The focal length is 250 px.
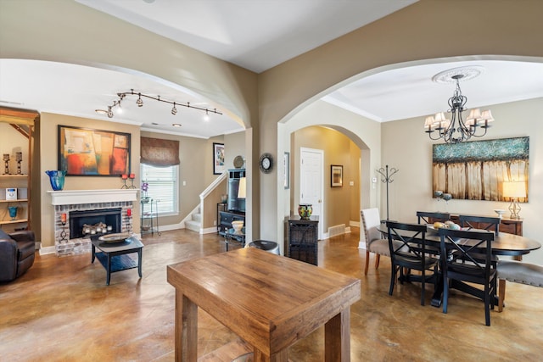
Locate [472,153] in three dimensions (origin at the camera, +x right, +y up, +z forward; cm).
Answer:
(367, 51, 455)

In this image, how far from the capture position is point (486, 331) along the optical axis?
238 cm

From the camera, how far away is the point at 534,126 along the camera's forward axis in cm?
404

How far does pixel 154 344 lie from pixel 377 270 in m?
3.25

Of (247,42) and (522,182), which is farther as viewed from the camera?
(522,182)

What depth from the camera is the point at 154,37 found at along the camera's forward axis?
2.42 metres

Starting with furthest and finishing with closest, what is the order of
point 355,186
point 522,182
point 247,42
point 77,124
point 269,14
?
point 355,186, point 77,124, point 522,182, point 247,42, point 269,14

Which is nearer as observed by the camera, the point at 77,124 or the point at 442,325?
the point at 442,325

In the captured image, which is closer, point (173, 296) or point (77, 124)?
point (173, 296)

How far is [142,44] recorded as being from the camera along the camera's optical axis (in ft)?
7.66

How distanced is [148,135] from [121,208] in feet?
7.08

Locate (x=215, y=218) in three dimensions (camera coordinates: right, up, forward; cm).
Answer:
(-155, -103, 685)

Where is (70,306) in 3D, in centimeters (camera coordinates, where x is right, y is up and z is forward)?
(-231, -145, 287)

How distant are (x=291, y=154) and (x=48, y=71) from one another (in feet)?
13.0

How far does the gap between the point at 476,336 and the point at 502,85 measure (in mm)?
3502

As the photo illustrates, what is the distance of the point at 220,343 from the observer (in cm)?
222

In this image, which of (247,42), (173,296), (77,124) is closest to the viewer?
(247,42)

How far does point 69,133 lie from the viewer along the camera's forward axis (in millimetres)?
5070

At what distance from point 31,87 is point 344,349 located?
5084 mm

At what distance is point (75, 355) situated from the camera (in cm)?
208

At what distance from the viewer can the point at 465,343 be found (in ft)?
7.25

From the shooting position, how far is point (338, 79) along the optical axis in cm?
257

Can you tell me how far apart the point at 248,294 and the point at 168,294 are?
256cm
